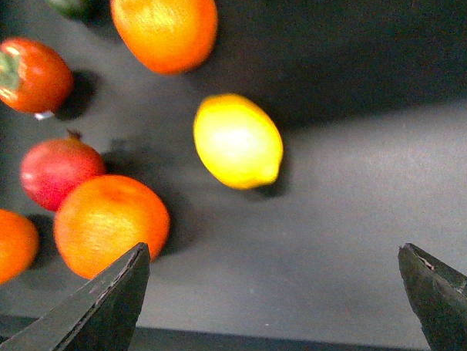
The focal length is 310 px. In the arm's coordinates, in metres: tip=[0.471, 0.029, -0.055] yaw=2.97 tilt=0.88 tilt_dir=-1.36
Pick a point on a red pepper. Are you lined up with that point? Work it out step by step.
Red pepper: pixel (31, 74)
Spot straight below the gripper: (336, 266)
Offset right in the image ≈ -0.311 m
Offset up in the image ≈ 0.203 m
Image right, in the arm's axes = (cos(yaw), sin(yaw)) = (cos(2.97), sin(2.97)) = (-0.985, 0.171)
Image up, in the arm's axes = (-sin(yaw), cos(yaw)) = (-0.171, -0.985)
Move = offset right × image right + offset up × image up = -0.311 × (-0.985, 0.171) + 0.203 × (-0.171, -0.985) = (0.272, -0.253) m
Target = tip + move = (0.471, 0.029) + (0.272, -0.253) = (0.743, -0.224) m
Distance to move = √(0.272² + (-0.253)²) = 0.371 m
Lined up (within 0.02 m)? 0.371 ≥ 0.02, so no
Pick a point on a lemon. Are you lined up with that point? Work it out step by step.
Lemon: pixel (237, 140)
Spot straight below the gripper: (336, 266)
Offset right in the image ≈ -0.056 m
Offset up in the image ≈ 0.086 m
Image right, in the arm's axes = (cos(yaw), sin(yaw)) = (cos(2.97), sin(2.97)) = (-0.985, 0.171)
Image up, in the arm's axes = (-sin(yaw), cos(yaw)) = (-0.171, -0.985)
Move = offset right × image right + offset up × image up = -0.056 × (-0.985, 0.171) + 0.086 × (-0.171, -0.985) = (0.040, -0.094) m
Target = tip + move = (0.471, 0.029) + (0.040, -0.094) = (0.511, -0.065) m
Distance to move = √(0.040² + (-0.094)²) = 0.102 m
Lined up (within 0.02 m)? 0.102 ≥ 0.02, so no
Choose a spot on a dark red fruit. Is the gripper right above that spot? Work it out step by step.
Dark red fruit: pixel (61, 170)
Spot straight below the gripper: (336, 266)
Offset right in the image ≈ -0.241 m
Offset up in the image ≈ 0.083 m
Image right, in the arm's axes = (cos(yaw), sin(yaw)) = (cos(2.97), sin(2.97)) = (-0.985, 0.171)
Image up, in the arm's axes = (-sin(yaw), cos(yaw)) = (-0.171, -0.985)
Move = offset right × image right + offset up × image up = -0.241 × (-0.985, 0.171) + 0.083 × (-0.171, -0.985) = (0.223, -0.123) m
Target = tip + move = (0.471, 0.029) + (0.223, -0.123) = (0.694, -0.094) m
Distance to move = √(0.223² + (-0.123)²) = 0.255 m
Lined up (within 0.02 m)? 0.255 ≥ 0.02, so no
